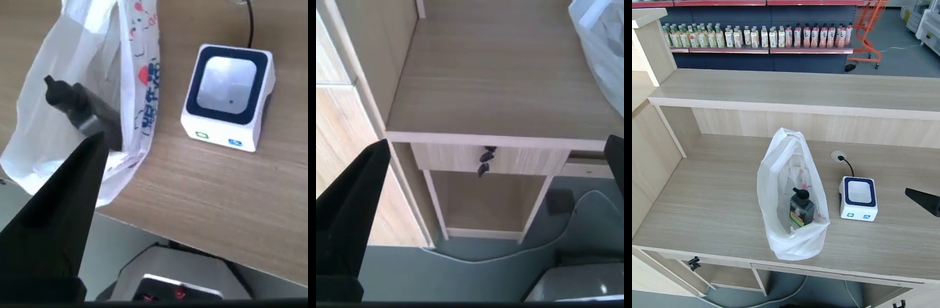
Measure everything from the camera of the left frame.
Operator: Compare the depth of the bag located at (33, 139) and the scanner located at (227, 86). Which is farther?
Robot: Given the bag located at (33, 139) and the scanner located at (227, 86), the farther one from the lens is the bag.
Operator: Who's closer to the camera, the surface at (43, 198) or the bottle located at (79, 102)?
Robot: Of the surface at (43, 198) and the bottle located at (79, 102), the lower depth value goes to the surface at (43, 198).
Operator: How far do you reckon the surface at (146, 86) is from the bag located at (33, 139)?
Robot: Measured point to point, the surface at (146, 86) and the bag located at (33, 139) are 17.0 centimeters apart.
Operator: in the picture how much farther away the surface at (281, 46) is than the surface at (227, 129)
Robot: Along the optical axis, the surface at (281, 46) is offset behind the surface at (227, 129) by 5.7 centimeters.
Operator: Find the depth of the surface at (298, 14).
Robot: The surface at (298, 14) has a depth from the camera of 38.5 centimeters.
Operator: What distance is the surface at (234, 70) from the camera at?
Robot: The estimated depth of the surface at (234, 70) from the camera is 32.9 centimeters.
